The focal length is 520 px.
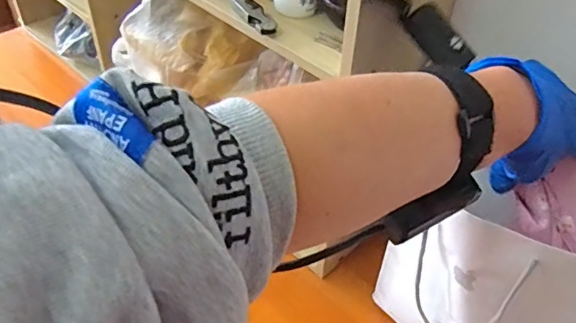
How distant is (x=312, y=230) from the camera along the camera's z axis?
0.217 meters

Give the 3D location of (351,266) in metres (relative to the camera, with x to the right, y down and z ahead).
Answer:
(0.083, 0.135, 0.677)

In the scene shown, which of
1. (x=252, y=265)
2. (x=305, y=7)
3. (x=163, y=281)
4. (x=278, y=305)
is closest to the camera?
(x=163, y=281)

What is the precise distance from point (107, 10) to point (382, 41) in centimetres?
52.1

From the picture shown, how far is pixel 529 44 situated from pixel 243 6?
28.4 cm

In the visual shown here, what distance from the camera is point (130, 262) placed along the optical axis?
14.9cm

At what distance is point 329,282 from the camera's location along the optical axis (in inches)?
26.00

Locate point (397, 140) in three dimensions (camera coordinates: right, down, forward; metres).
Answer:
(0.048, -0.009, 0.220)

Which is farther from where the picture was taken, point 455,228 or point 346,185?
point 455,228

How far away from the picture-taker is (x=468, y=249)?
412 millimetres

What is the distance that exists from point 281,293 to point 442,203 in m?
0.378

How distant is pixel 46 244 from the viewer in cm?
14.5

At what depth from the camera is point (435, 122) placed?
0.789 ft

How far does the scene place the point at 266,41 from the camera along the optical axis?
1.635ft

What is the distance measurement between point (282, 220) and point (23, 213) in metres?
0.085

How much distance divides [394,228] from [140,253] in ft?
0.585

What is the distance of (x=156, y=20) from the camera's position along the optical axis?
2.117 feet

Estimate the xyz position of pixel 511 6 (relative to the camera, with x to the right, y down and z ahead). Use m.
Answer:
(0.218, -0.151, 0.477)

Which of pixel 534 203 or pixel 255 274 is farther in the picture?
pixel 534 203

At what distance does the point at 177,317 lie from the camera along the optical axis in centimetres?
16.4

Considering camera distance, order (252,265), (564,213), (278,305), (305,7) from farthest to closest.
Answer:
(278,305) > (305,7) > (564,213) > (252,265)

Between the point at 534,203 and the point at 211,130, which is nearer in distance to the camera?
the point at 211,130

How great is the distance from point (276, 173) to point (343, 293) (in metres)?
0.492
